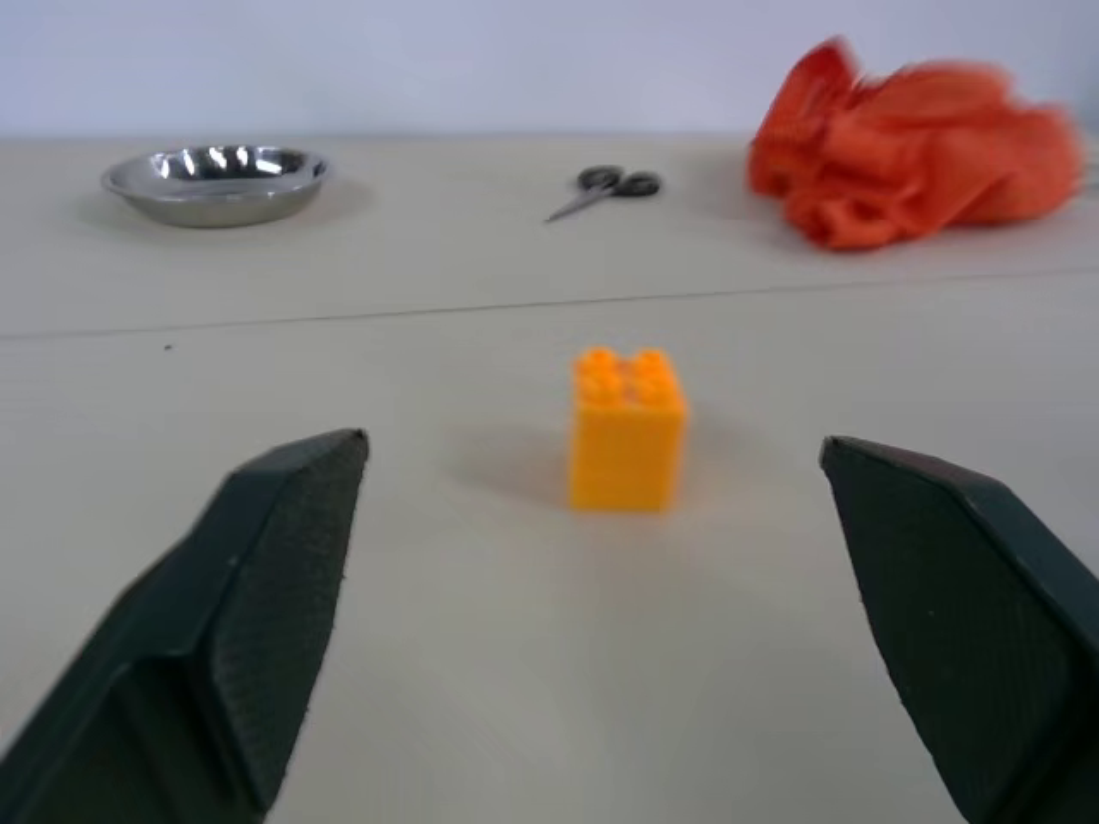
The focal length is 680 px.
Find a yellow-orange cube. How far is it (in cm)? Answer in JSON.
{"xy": [627, 431], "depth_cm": 20.7}
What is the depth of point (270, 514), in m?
0.07
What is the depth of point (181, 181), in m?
0.51
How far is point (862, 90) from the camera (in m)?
0.56
